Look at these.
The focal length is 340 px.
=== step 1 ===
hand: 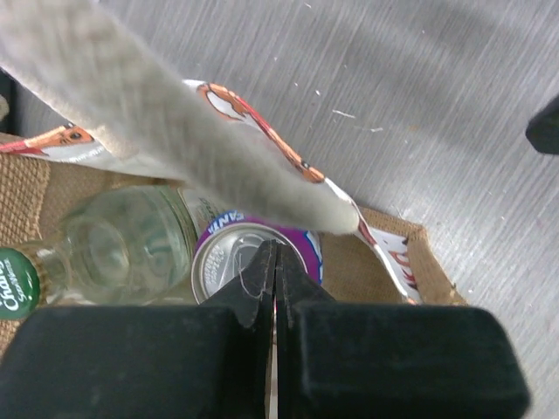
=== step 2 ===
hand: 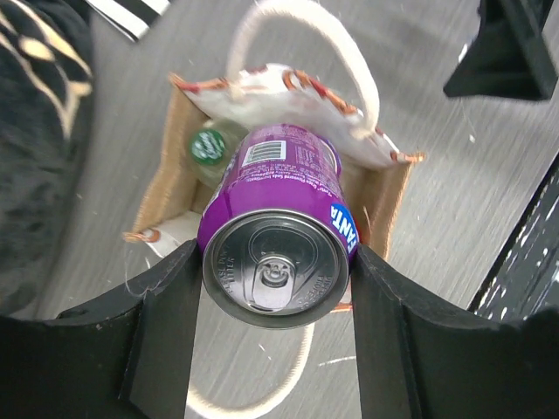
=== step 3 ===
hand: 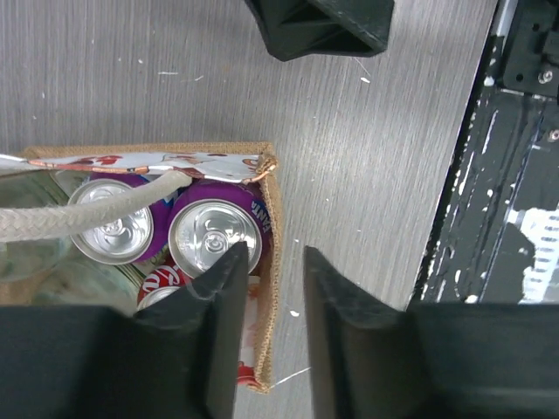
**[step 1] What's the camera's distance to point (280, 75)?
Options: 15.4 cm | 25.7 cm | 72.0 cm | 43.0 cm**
25.7 cm

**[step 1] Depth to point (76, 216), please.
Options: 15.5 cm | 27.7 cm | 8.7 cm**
15.5 cm

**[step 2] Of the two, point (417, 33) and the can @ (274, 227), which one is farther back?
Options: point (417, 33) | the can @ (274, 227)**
point (417, 33)

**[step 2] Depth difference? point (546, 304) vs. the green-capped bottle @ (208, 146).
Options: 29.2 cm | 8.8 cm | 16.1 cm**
16.1 cm

